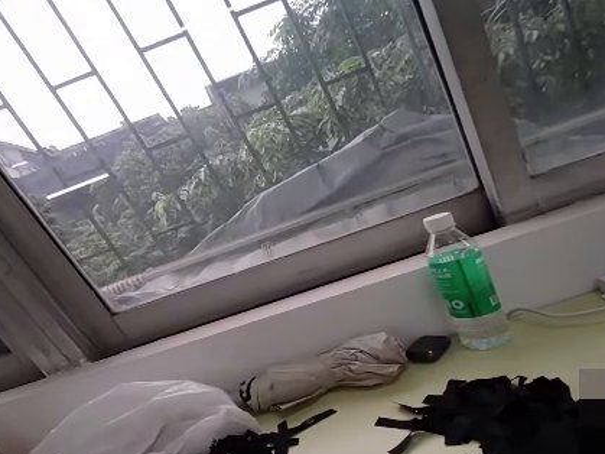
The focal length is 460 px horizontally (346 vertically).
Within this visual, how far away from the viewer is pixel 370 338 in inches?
22.49

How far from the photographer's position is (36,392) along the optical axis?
0.60 meters

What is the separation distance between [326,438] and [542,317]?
0.36 metres

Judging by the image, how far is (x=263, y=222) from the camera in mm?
940

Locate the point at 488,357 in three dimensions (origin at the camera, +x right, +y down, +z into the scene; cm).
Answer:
(22.7, 20.8, 54.2)

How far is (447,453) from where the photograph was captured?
0.38 meters

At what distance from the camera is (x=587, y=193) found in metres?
0.76

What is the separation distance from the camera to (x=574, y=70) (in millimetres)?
1759

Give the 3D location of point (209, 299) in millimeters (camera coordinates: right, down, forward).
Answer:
(-151, 153, 727)

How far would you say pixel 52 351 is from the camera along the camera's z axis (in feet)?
2.14

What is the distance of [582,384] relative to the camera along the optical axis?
0.42 meters

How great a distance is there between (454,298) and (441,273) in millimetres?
46

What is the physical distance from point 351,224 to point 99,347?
0.52 m

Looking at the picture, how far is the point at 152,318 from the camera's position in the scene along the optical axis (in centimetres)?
73.3

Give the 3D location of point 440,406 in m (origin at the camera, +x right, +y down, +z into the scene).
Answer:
(0.147, 0.248, 0.452)
